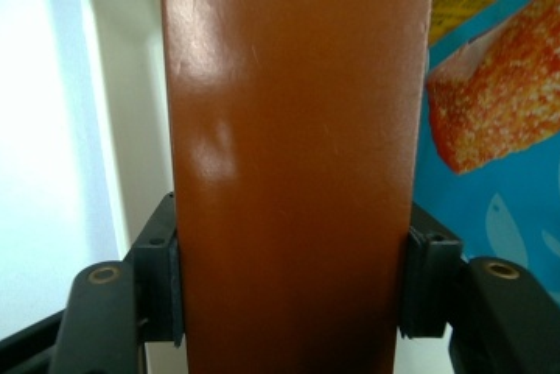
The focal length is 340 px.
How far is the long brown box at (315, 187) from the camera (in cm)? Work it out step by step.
Real size ≈ 5.0 cm
Opposite edges: (175, 187), (411, 187)
Apparent size = 411 - 175 = 236 px
Distance from the camera = focal length × real size / apparent size = 340 × 5.0 / 236 = 7.2 cm
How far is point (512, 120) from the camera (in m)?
0.108
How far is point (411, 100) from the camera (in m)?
0.068
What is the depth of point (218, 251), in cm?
7.2
